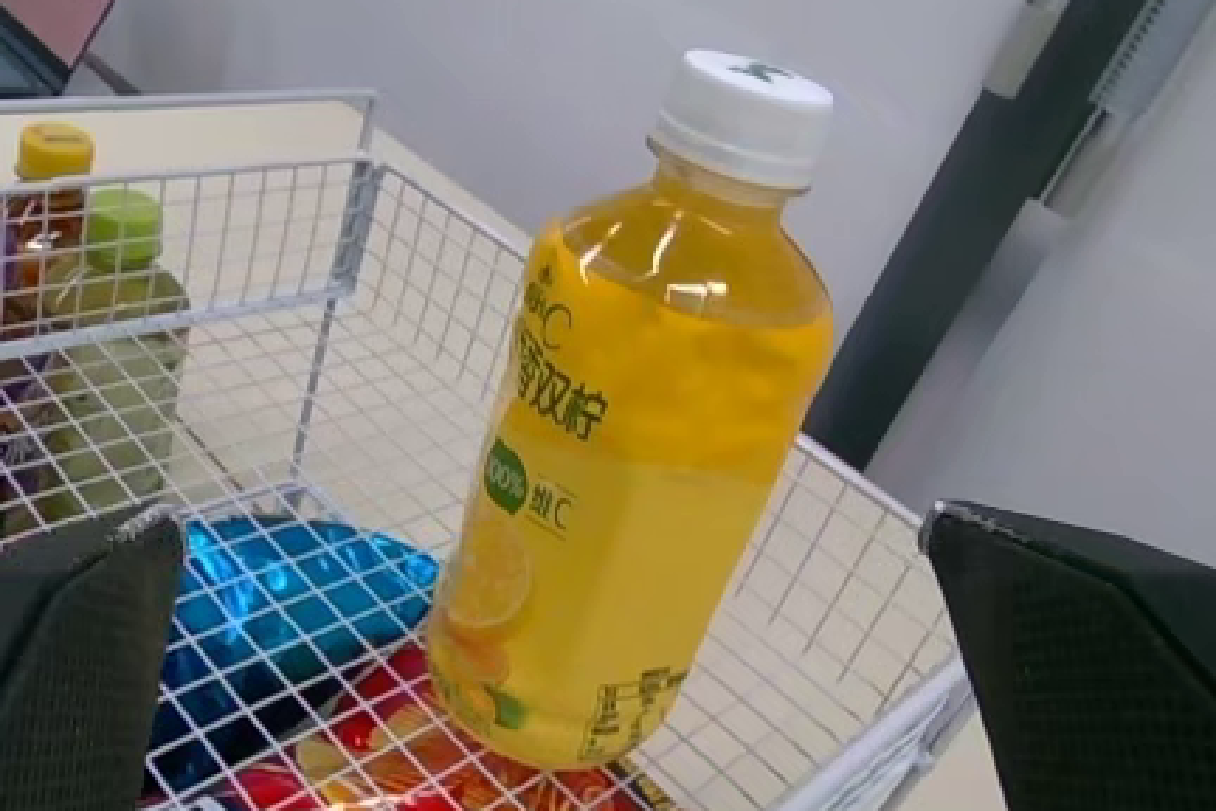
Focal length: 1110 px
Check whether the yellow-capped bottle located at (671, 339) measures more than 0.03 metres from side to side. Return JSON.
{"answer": true}
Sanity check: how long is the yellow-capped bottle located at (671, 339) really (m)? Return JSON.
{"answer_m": 0.168}
